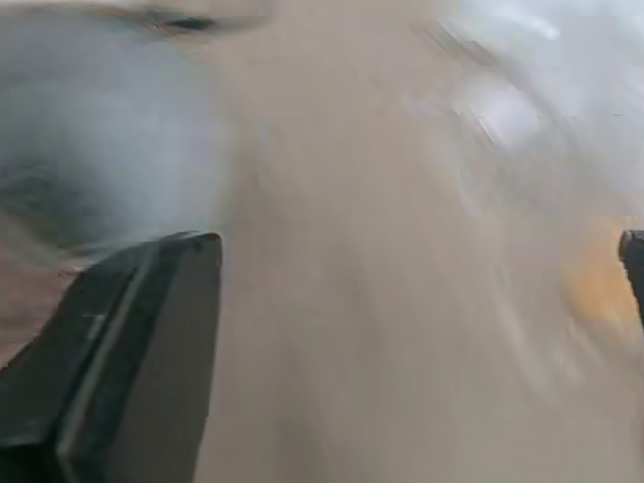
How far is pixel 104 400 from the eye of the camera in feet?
0.198

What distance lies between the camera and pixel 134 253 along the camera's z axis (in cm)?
8.1

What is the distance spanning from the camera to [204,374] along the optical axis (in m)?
0.092

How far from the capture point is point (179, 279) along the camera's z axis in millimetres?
78

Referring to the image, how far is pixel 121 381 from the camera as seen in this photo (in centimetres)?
6.2

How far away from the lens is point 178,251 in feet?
0.267

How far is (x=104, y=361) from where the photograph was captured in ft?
0.208

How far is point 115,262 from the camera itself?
7.9 centimetres

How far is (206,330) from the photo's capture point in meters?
0.093
